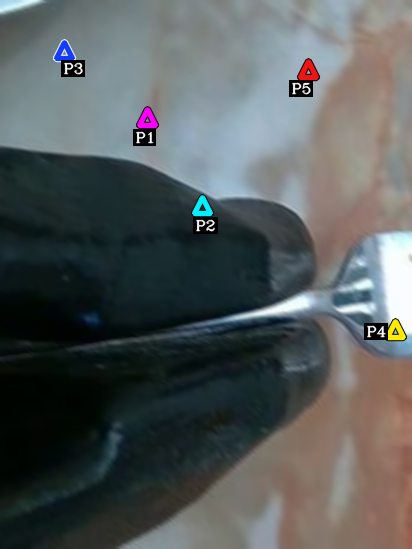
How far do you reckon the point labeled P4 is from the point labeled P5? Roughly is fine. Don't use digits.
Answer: nine centimetres
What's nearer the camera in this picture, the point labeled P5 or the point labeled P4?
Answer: the point labeled P4
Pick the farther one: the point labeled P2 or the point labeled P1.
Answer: the point labeled P1
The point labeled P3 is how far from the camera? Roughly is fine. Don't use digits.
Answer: thirteen centimetres
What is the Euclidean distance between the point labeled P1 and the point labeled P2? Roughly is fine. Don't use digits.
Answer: eight centimetres
